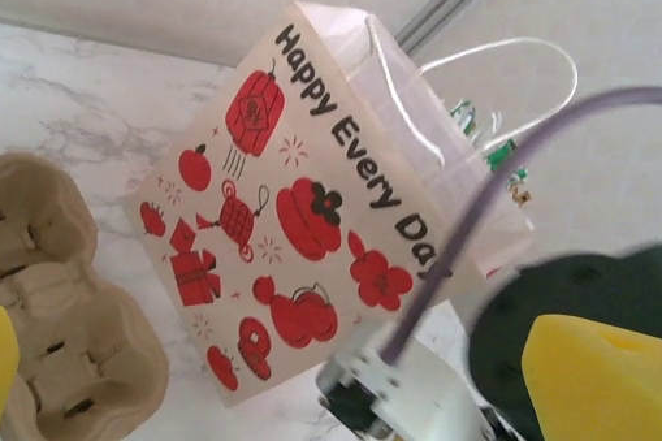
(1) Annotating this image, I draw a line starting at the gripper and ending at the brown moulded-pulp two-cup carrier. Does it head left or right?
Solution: left
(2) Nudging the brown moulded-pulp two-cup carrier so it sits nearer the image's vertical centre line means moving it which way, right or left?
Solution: right
